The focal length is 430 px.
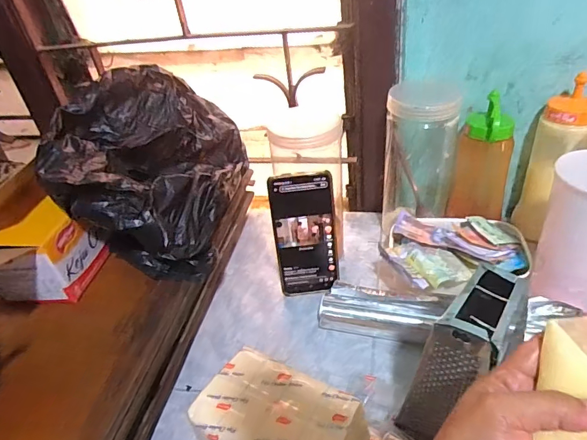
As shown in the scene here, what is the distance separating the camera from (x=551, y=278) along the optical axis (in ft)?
1.493

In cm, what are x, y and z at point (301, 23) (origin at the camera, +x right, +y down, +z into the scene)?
(1.1, -28.4, 62.6)

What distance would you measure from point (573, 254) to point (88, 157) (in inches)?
20.57

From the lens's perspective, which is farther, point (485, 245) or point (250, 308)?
point (250, 308)

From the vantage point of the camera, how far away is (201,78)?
2.339ft

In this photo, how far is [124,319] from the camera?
17.95 inches

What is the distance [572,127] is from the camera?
506 millimetres

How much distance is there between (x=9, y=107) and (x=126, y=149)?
18.40 inches

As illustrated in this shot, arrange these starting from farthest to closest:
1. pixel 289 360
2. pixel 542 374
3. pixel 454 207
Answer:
pixel 454 207 → pixel 289 360 → pixel 542 374

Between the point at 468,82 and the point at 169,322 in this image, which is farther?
the point at 468,82

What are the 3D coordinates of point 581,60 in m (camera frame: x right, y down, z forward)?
(0.355, -0.196, 0.520)

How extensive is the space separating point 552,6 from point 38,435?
26.96 inches

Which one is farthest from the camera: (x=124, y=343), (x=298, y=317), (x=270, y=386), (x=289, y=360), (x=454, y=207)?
(x=454, y=207)

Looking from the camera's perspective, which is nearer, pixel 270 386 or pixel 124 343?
pixel 270 386

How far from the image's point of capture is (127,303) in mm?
475

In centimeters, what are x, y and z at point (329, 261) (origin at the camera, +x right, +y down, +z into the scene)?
(4.6, 5.3, 54.4)

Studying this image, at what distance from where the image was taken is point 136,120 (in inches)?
21.24

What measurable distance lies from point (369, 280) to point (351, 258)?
0.054 meters

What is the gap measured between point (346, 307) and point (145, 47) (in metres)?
0.546

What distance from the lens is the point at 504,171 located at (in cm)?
56.7

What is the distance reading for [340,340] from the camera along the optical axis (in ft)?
1.654

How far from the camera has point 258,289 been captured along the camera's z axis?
0.586 meters

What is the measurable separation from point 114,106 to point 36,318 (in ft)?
0.860
